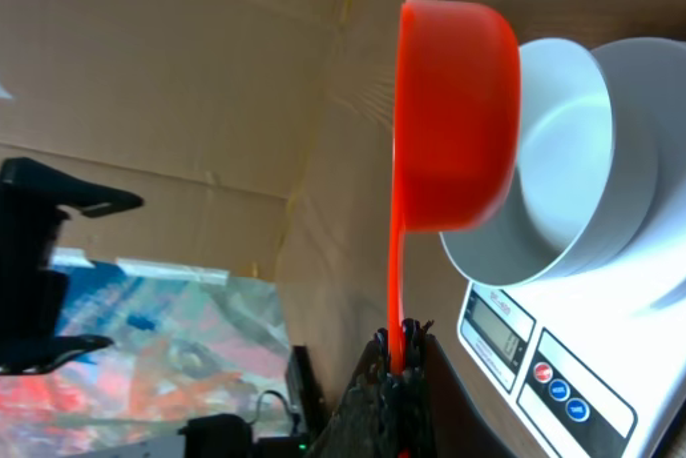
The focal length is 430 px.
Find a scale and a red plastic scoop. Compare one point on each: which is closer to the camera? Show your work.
Scale: at (590, 344), depth ≈ 21.9 cm
Red plastic scoop: at (457, 96), depth ≈ 10.5 cm
Comparison: 10.5 < 21.9
Answer: red plastic scoop
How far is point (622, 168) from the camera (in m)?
0.161
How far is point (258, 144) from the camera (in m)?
0.946
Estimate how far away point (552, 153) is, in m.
0.246
